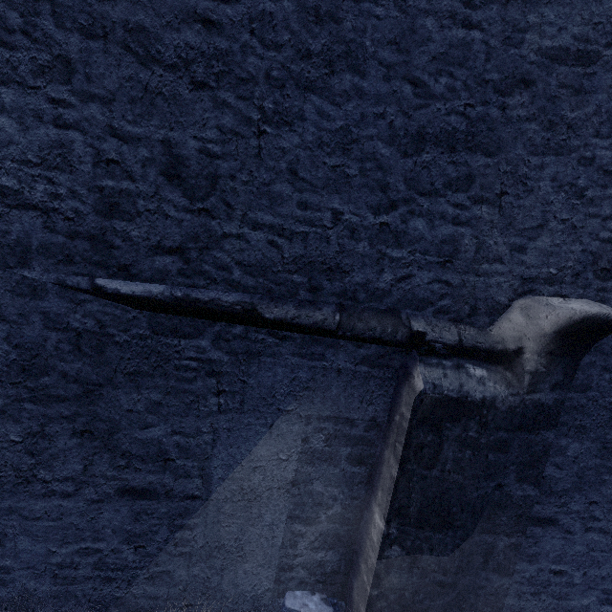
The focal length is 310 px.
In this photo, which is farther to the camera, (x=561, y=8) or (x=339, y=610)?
(x=339, y=610)

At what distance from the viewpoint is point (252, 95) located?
2.04 meters

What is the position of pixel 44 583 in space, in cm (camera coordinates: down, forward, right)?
(206, 227, -194)

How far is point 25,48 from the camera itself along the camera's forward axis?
1.80 meters

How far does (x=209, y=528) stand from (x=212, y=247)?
7.41 feet

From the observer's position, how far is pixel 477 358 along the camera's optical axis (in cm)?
249

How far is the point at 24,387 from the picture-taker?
210cm

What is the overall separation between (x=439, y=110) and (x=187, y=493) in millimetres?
3509

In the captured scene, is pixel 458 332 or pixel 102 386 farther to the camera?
pixel 458 332

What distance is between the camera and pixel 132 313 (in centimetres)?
214

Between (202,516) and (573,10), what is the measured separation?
477 centimetres

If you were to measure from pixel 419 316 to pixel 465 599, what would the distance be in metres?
2.47

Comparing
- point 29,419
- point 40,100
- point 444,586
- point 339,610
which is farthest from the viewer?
point 339,610

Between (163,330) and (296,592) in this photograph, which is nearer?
(163,330)

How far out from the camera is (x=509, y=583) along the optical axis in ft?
8.62

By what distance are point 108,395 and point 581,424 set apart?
3.92 m

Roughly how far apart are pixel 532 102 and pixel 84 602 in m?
5.15

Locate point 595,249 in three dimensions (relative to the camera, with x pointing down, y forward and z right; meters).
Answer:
(-0.46, 2.48, 2.34)

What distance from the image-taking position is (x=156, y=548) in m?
2.44

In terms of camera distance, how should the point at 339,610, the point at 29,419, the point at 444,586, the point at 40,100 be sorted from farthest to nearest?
the point at 339,610
the point at 444,586
the point at 29,419
the point at 40,100

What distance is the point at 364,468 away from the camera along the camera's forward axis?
2695mm

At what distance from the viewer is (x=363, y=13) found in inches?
82.0

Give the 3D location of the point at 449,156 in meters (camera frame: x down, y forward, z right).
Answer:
(-1.14, 2.32, 1.09)
